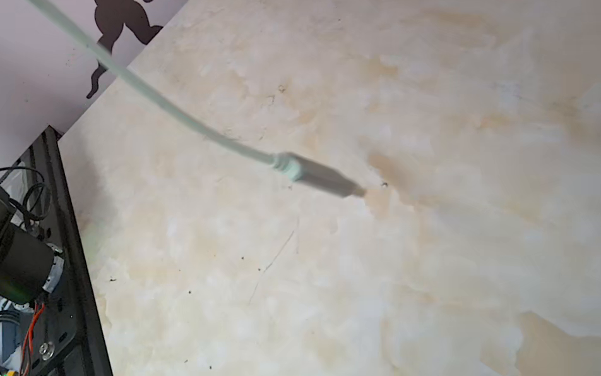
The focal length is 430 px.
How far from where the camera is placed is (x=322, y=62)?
15.03 inches

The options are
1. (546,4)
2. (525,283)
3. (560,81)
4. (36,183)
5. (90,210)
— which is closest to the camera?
(525,283)

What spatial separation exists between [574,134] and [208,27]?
0.387 metres

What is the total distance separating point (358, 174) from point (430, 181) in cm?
4.4

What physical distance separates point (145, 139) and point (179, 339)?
0.238m

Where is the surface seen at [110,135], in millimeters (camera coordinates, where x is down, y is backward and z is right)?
(-63, -494, -238)

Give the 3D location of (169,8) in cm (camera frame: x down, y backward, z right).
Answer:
(-26.1, -64.3, -20.5)

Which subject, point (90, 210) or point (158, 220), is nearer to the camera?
point (158, 220)

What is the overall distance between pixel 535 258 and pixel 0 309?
0.480 metres

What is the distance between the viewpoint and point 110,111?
527 mm

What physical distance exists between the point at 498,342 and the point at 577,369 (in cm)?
2.6

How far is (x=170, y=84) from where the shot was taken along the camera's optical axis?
485mm

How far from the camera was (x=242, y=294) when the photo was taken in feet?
0.946

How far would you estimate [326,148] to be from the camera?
0.328 metres

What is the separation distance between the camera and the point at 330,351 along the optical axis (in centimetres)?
24.6

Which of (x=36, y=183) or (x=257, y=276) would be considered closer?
(x=257, y=276)

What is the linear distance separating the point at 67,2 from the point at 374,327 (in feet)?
1.891

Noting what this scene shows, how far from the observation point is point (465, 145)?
28.4 cm

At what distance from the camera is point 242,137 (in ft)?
1.237

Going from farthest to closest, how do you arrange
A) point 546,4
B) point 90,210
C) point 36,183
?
point 36,183 → point 90,210 → point 546,4

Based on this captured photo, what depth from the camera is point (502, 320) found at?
226mm

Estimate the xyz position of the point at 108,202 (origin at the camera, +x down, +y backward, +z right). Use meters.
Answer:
(0.014, -0.420, -0.205)

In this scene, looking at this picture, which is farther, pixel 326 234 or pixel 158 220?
pixel 158 220
